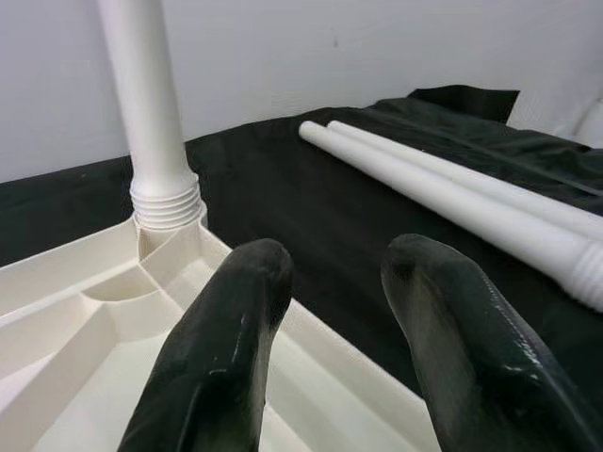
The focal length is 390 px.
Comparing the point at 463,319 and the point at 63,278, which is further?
the point at 63,278

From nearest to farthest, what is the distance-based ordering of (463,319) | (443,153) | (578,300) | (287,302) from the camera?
(463,319)
(287,302)
(578,300)
(443,153)

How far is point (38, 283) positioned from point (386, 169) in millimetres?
321

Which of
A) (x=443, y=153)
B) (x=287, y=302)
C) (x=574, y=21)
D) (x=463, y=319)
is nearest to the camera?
(x=463, y=319)

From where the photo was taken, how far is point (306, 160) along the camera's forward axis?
45.7cm

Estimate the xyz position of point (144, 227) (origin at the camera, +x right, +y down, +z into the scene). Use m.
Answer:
(-0.115, 0.001, 0.277)

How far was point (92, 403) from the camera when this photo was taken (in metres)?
0.194

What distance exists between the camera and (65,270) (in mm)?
241

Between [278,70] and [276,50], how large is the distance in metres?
0.025

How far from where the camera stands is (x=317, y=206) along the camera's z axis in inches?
14.66

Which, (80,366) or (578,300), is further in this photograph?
(578,300)

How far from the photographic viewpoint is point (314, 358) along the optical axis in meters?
0.215

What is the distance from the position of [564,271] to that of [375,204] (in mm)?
167

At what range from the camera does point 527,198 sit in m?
0.347

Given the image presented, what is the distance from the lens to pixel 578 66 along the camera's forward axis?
84.4 centimetres

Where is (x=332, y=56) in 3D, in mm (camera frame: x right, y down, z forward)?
(41, -248, 563)

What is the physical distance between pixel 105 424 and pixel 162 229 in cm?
12.9

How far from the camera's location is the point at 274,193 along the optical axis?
0.389 m

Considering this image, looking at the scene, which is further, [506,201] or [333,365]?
[506,201]

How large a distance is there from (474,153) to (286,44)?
287 millimetres

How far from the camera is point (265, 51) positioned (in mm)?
489

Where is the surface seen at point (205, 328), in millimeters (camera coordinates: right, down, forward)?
(-16, 17, 62)
